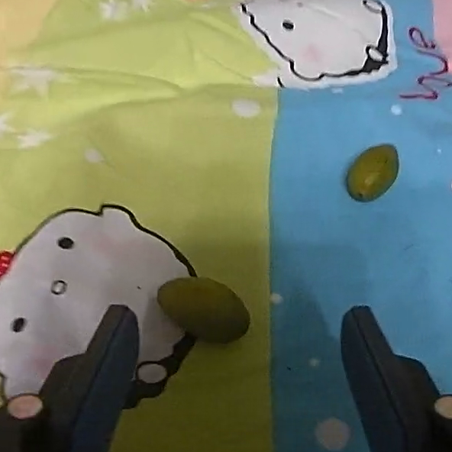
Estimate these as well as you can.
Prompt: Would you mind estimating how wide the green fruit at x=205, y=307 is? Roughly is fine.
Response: 2 cm

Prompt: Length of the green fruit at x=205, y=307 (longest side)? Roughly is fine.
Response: 3 cm

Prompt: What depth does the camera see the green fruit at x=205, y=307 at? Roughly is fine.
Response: 14 cm

